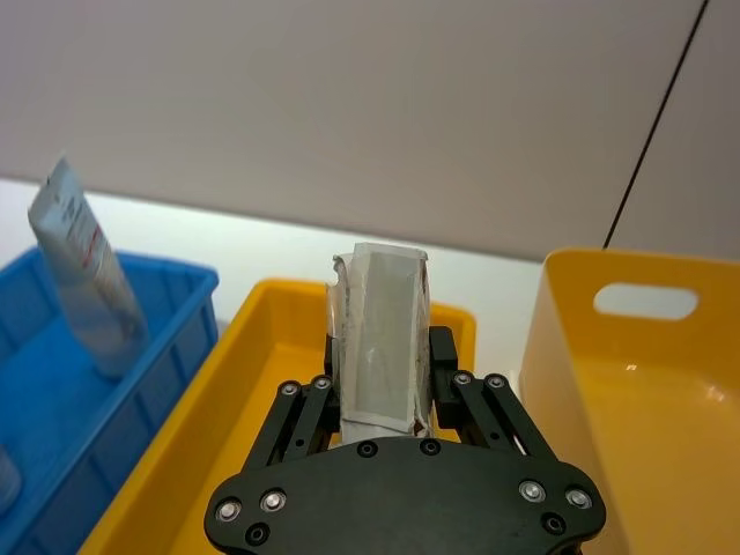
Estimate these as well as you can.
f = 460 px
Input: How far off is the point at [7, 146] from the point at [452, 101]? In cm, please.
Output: Estimated: 58.7 centimetres.
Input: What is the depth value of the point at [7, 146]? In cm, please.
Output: It's 60.2 centimetres away.
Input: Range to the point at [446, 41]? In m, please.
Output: The point at [446, 41] sits about 0.425 metres away.
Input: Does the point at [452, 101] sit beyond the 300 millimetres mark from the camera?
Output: yes
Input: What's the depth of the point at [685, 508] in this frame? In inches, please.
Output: About 12.6 inches.
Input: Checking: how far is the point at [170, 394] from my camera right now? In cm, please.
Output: I'd estimate 34.8 centimetres.
